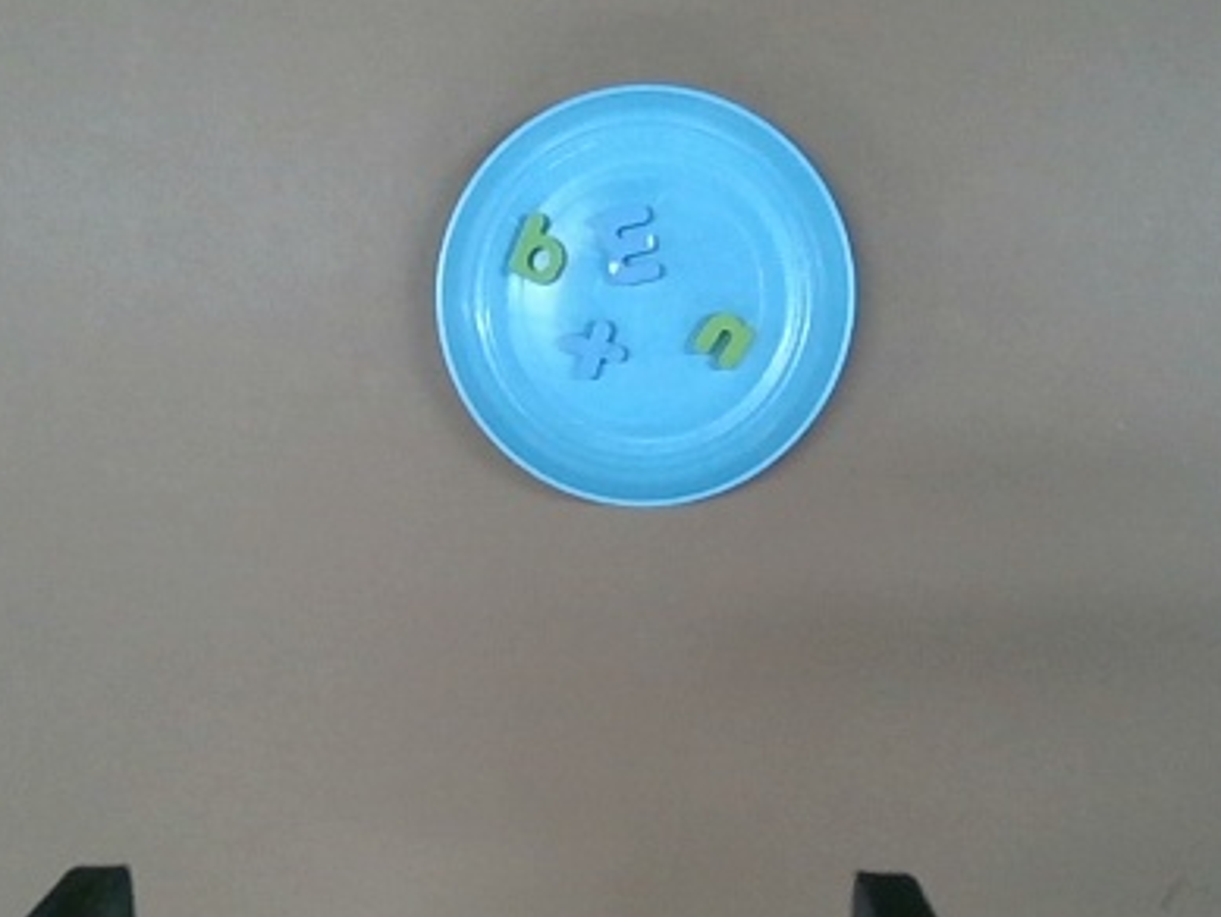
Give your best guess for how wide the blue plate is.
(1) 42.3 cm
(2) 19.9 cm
(2) 19.9 cm
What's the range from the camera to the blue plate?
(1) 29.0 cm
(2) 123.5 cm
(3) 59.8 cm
(3) 59.8 cm
